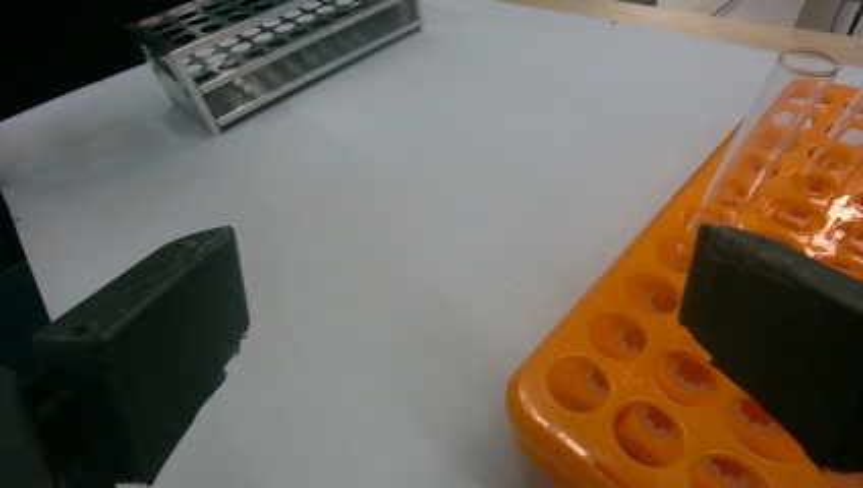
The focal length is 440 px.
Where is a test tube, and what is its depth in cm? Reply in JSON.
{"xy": [804, 72], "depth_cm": 11.9}
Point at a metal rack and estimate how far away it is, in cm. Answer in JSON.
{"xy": [235, 51], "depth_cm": 36.5}
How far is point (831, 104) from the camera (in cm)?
21.4
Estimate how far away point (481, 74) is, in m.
0.384
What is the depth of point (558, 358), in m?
0.143
